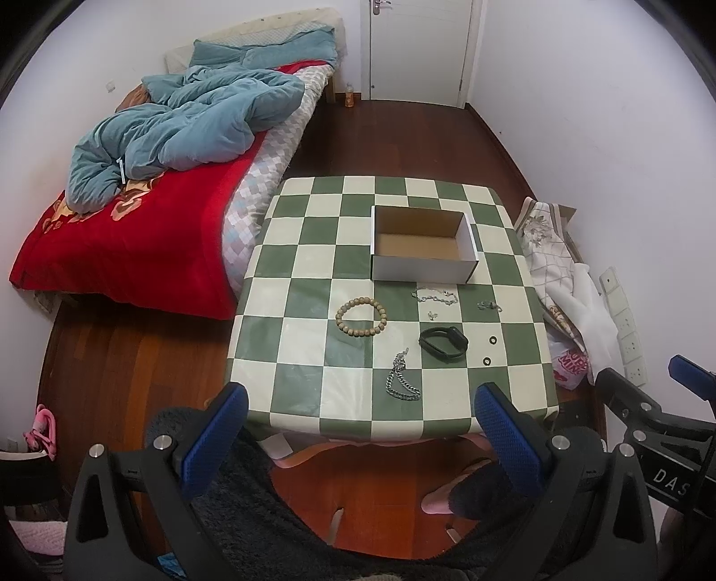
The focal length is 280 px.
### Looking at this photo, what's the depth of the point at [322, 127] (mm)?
approximately 1658 millimetres

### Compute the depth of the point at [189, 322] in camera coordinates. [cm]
approximately 93.2 centimetres

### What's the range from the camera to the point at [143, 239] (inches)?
approximately 20.4 inches

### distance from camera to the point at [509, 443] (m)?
approximately 0.074 metres

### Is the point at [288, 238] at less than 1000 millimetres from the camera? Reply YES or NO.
YES

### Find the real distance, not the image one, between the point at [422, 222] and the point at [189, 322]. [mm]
approximately 929 millimetres

